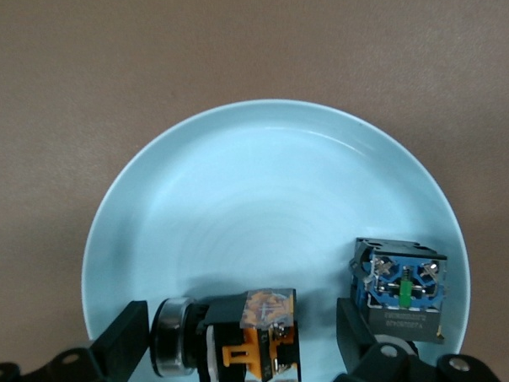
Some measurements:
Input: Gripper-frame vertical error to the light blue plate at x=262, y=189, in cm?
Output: Move the gripper 5.9 centimetres up.
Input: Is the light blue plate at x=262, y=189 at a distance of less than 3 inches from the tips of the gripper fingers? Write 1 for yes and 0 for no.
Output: 1
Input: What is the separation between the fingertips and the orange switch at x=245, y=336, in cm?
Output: I estimate 2.5 centimetres.
